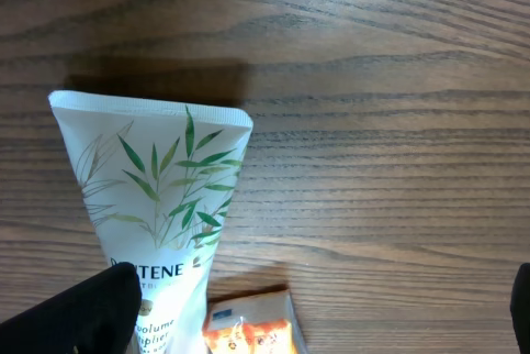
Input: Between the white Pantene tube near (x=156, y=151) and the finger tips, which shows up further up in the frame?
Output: the white Pantene tube near (x=156, y=151)
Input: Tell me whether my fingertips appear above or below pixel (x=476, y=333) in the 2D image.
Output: above
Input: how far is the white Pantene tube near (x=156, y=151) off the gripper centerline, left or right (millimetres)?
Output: left 64 mm
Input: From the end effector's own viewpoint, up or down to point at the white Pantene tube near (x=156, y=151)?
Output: up
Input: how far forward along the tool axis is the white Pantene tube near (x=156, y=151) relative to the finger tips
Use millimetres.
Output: 57 mm
